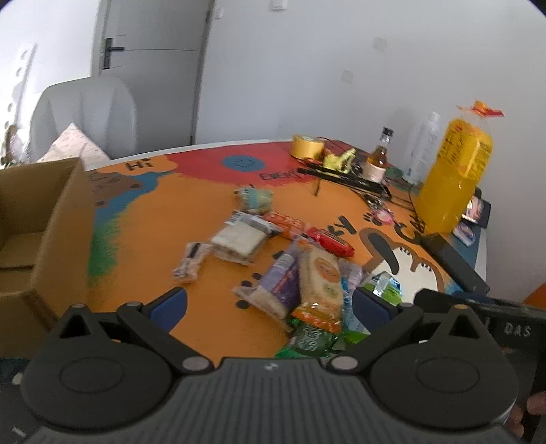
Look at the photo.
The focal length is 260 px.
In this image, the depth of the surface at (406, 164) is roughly 794 mm.
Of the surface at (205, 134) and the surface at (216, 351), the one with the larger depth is the surface at (205, 134).
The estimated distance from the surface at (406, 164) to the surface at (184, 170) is 737 mm.
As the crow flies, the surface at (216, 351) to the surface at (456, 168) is 503 mm.
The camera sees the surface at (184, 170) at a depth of 459 mm.
